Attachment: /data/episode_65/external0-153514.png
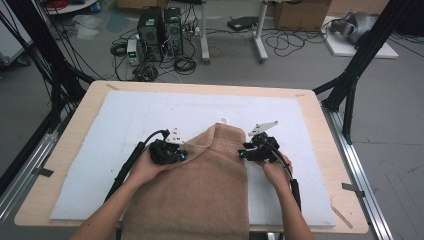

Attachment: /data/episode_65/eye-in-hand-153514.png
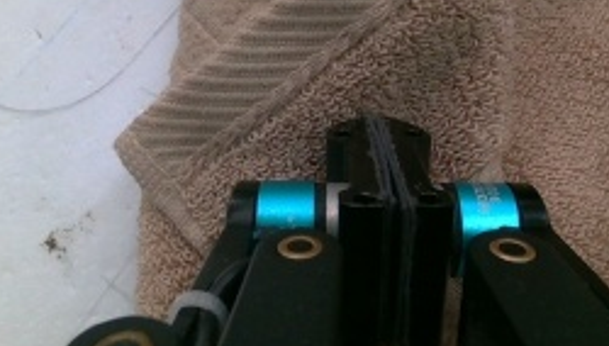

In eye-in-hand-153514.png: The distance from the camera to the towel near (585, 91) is 11.2 centimeters.
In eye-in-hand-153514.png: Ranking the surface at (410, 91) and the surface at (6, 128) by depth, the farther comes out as the surface at (6, 128).
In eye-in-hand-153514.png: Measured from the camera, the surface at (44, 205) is 12.8 centimeters away.
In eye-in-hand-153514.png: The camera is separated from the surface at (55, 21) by 14.5 centimeters.
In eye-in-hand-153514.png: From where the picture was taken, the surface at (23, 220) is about 12.8 centimeters away.
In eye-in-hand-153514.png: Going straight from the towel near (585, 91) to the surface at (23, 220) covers 13.2 centimeters.
